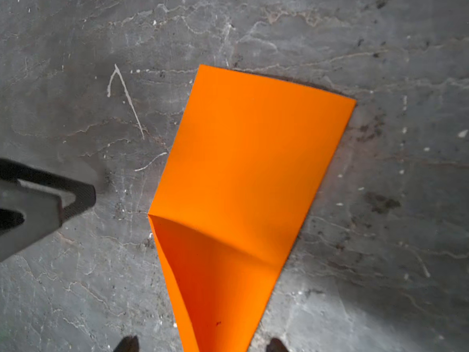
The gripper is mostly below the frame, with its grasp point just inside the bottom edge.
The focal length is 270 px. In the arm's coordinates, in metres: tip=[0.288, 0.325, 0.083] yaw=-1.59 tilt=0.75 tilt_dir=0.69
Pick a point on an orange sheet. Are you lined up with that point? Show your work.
Orange sheet: at (261, 129)
Where the gripper would land, going straight down: (259, 300)
Offset right in the picture ≈ 0.003 m
Offset up in the picture ≈ 0.092 m
Picture right, in the arm's axes = (cos(yaw), sin(yaw)) = (cos(-1.59), sin(-1.59)) = (-0.019, -1.000)
Picture up, in the arm's axes = (-sin(yaw), cos(yaw)) = (1.000, -0.019)
Move = offset right × picture right + offset up × picture up = 0.003 × (-0.019, -1.000) + 0.092 × (1.000, -0.019) = (0.092, -0.005) m
New position = tip + move = (0.288, 0.325) + (0.092, -0.005) = (0.380, 0.320) m
Length of the move = √(0.092² + (-0.005)²) = 0.092 m
Lined up (within 0.02 m)? 0.092 ≥ 0.02, so no
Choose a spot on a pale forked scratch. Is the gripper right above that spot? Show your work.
Pale forked scratch: at (115, 72)
Where the gripper would land, going straight down: (259, 300)
Offset right in the picture ≈ -0.118 m
Offset up in the picture ≈ 0.157 m
Picture right, in the arm's axes = (cos(yaw), sin(yaw)) = (cos(-1.59), sin(-1.59)) = (-0.019, -1.000)
Picture up, in the arm's axes = (-sin(yaw), cos(yaw)) = (1.000, -0.019)
Move = offset right × picture right + offset up × picture up = -0.118 × (-0.019, -1.000) + 0.157 × (1.000, -0.019) = (0.159, 0.115) m
New position = tip + move = (0.288, 0.325) + (0.159, 0.115) = (0.447, 0.440) m
Length of the move = √(0.159² + 0.115²) = 0.196 m
Lined up (within 0.02 m)? 0.196 ≥ 0.02, so no
